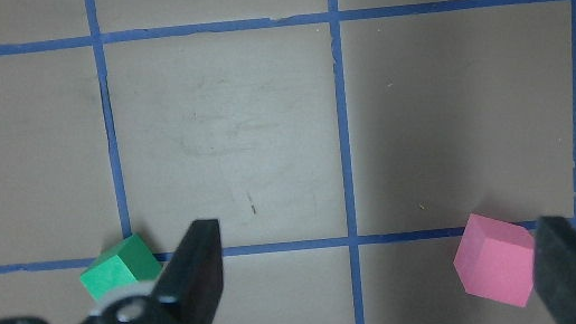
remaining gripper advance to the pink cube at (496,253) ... 306 mm.
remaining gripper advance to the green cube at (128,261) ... 322 mm.
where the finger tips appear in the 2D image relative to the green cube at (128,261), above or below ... Above.
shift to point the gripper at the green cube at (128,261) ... Left: 229 mm and down: 192 mm.
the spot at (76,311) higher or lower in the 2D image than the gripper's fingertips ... Lower.
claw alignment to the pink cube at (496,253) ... Right: 128 mm and down: 170 mm.
